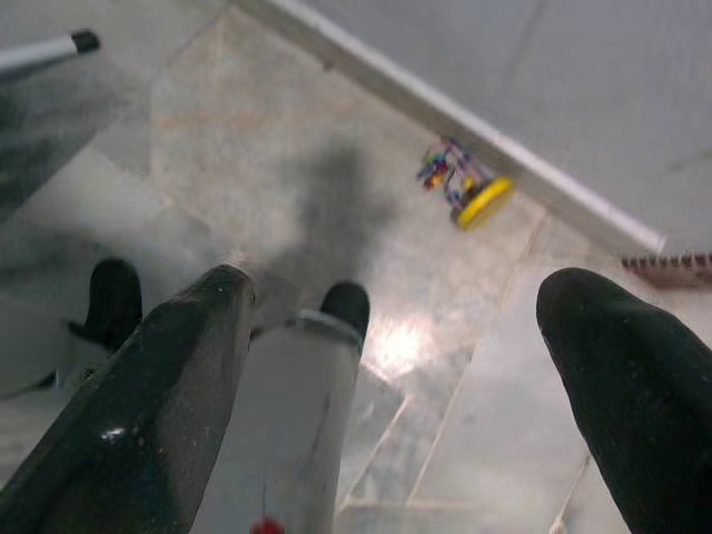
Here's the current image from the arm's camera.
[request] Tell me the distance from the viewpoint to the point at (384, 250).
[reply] Close to 636 mm.
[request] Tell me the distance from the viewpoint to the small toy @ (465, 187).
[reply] Close to 626 mm.
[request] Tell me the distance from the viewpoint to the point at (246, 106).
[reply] Close to 652 mm.
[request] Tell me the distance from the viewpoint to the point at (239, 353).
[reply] Close to 95 mm.
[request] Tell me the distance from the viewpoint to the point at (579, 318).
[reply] Close to 85 mm.
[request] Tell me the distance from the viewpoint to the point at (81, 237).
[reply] Close to 649 mm.
